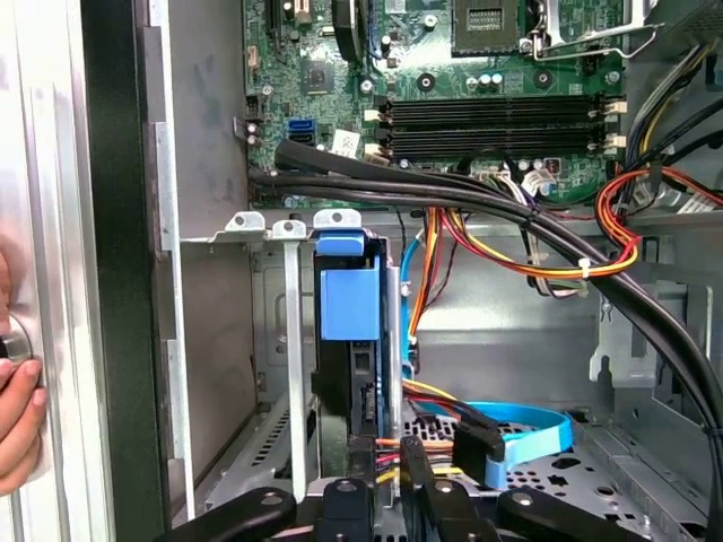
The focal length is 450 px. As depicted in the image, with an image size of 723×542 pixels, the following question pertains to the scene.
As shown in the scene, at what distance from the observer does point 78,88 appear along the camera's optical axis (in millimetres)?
326

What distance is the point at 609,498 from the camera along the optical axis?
21.8cm

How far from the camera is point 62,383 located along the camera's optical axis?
13.58 inches

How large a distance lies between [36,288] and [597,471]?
0.41m

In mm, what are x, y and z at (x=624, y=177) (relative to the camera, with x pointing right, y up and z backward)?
(154, 58, -259)

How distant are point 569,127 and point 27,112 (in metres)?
0.39

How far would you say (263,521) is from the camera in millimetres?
93

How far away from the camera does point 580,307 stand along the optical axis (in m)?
0.31

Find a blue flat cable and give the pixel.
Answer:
(532, 445)

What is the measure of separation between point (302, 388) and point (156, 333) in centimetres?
5.6

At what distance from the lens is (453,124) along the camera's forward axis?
288 mm

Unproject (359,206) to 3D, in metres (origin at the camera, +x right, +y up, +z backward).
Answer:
(-0.001, 0.047, -0.301)

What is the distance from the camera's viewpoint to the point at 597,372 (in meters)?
0.26

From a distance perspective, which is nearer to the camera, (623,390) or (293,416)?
(293,416)

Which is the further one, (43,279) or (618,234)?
(43,279)

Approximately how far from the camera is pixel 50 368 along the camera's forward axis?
345 millimetres

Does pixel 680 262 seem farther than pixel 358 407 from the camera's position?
Yes

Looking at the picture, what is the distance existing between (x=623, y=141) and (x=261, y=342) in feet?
0.90
